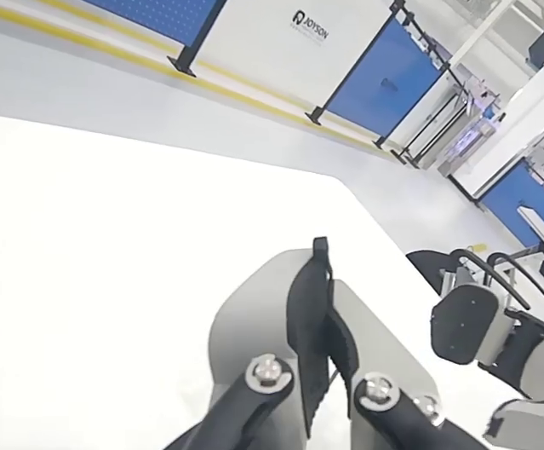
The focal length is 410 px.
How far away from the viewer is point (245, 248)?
1.523ft

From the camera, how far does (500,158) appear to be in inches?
189.09

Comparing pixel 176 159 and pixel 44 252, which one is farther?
pixel 176 159

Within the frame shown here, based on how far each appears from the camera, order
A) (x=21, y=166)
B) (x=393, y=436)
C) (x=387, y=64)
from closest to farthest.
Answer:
(x=393, y=436) → (x=21, y=166) → (x=387, y=64)

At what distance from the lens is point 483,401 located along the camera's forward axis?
0.532 m

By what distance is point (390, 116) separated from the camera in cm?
426.9

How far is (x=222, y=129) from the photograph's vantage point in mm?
2398

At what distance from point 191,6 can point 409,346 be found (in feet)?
7.410

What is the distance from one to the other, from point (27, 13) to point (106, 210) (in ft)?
6.298

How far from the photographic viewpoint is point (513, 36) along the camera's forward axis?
5175 millimetres

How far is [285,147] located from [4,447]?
2704 mm

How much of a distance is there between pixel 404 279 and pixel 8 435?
60.6cm

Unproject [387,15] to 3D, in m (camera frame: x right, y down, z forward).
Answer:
(0.876, -1.585, 3.193)

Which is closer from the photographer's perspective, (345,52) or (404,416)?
(404,416)

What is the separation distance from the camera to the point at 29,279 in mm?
278

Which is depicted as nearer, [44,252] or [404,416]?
[404,416]

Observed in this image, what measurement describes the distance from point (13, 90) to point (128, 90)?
1.897 feet

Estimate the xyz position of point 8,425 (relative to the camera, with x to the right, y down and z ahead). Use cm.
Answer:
(-13.5, 10.2, 20.7)

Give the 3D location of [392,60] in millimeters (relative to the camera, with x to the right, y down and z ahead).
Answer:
(1035, -1422, 3600)

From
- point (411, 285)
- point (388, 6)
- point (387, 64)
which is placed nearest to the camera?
point (411, 285)

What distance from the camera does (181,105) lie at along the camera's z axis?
7.503ft

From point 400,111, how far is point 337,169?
159.5 cm

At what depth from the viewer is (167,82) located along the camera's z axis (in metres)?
2.386
